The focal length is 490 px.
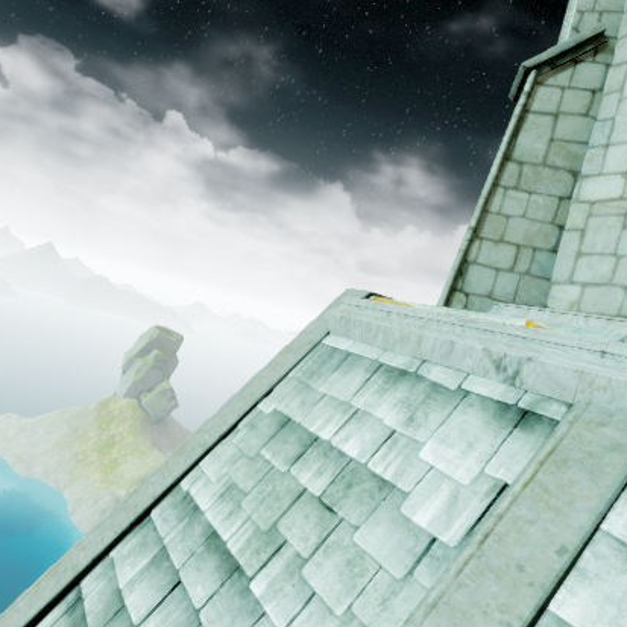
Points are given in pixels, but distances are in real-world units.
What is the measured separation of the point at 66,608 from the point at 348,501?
3514 mm

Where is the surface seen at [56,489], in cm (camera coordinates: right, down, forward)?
(-3939, 2693, 7066)

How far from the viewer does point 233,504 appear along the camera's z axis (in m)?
5.05

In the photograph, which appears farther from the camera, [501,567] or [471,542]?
[471,542]

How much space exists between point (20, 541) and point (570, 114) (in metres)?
76.1

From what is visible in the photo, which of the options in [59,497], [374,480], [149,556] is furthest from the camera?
[59,497]

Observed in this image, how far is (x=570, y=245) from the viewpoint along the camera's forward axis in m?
6.50

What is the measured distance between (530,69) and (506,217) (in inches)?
77.8

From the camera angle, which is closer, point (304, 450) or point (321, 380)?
point (304, 450)

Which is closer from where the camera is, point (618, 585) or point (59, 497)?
point (618, 585)

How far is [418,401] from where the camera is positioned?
4.86 m

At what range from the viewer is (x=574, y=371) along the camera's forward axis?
13.2 ft

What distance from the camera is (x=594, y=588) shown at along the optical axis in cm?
296

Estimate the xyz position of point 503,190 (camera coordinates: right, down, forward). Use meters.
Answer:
(2.49, -1.64, 6.77)

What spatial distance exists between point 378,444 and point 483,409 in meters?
1.00

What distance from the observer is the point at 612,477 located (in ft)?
11.1

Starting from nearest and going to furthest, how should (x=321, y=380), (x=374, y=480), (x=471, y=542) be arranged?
(x=471, y=542)
(x=374, y=480)
(x=321, y=380)

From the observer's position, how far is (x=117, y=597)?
15.9 ft

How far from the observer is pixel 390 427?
478cm

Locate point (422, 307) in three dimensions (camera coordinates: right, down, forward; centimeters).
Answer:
(132, -7, 618)

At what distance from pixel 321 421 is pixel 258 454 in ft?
2.69

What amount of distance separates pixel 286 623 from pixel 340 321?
12.3 ft

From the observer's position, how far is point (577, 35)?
6.63m
